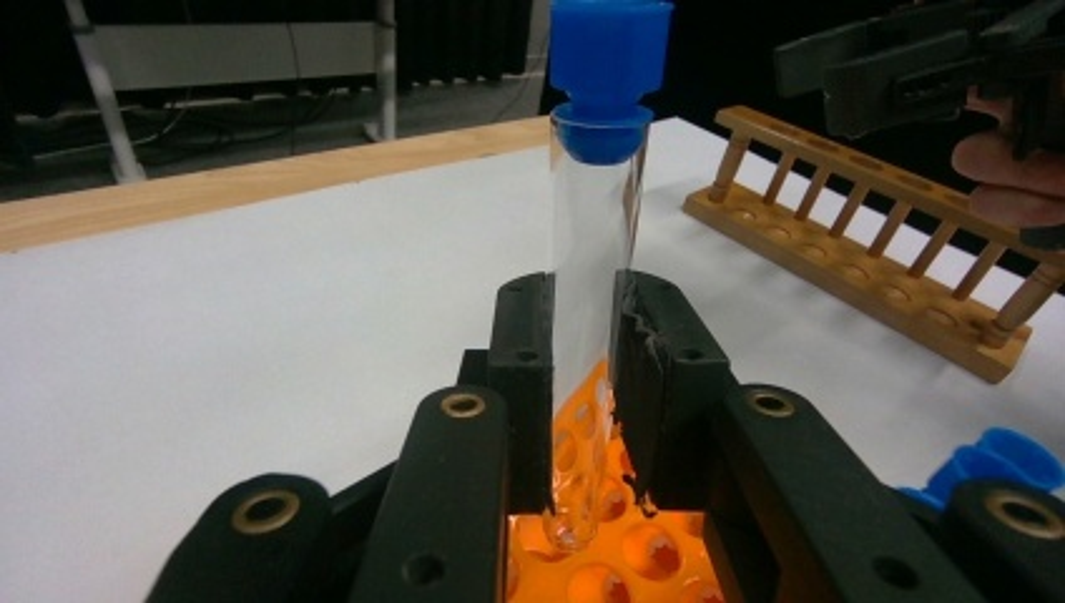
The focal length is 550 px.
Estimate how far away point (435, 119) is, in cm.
215.2
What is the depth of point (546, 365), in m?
0.077
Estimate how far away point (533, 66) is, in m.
2.708
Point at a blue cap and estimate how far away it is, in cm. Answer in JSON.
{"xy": [609, 31], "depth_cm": 6.2}
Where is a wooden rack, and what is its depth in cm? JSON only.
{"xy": [923, 307], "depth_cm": 36.4}
